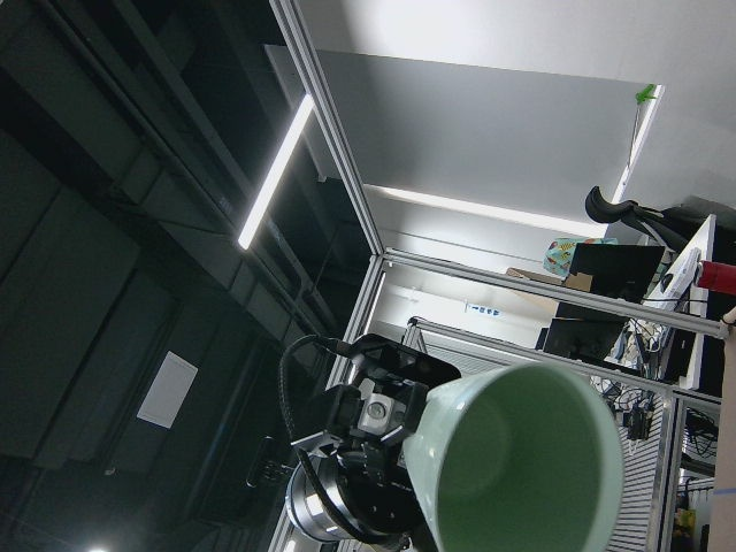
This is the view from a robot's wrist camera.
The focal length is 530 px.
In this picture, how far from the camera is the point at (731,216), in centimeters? It's 230.2 centimeters away.
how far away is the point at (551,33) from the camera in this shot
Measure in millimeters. Estimated at 2878 millimeters.
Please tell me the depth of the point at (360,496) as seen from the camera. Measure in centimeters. Roughly 37.1 centimeters.
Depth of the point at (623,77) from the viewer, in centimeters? I'd estimate 297.5 centimeters.
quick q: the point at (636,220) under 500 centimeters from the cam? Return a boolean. true
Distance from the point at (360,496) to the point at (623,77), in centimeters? My estimate is 323.4 centimeters.
